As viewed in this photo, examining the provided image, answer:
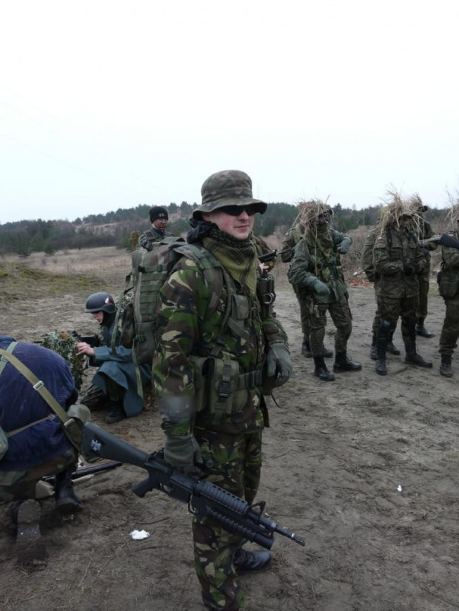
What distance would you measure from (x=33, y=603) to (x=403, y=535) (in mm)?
2191

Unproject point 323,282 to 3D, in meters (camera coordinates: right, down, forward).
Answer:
(1.12, -0.27, 5.72)

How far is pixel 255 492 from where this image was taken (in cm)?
268

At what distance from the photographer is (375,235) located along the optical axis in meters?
6.33

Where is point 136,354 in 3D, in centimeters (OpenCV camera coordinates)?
(-56, 30, 289)

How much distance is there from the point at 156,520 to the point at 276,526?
131 centimetres

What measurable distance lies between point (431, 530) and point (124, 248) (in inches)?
1095

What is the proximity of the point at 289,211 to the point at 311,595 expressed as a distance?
39.3 metres

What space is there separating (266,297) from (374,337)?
4625 mm

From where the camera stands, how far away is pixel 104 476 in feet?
12.3

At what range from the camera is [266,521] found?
2.19 m

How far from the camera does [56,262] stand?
2522cm

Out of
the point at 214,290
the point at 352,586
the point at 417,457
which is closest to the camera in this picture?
the point at 214,290

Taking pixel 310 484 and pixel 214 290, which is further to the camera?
pixel 310 484

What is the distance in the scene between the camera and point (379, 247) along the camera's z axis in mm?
5871

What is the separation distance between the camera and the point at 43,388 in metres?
2.84

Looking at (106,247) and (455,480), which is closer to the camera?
(455,480)

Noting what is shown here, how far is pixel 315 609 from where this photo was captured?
2471 mm

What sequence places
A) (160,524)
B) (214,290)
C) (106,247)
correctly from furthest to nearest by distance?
(106,247) > (160,524) > (214,290)

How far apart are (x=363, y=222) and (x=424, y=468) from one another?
73.0 ft

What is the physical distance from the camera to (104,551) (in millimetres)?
2895

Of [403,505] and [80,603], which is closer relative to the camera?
[80,603]

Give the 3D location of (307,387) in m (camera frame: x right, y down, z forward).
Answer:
(0.93, 0.97, 5.68)
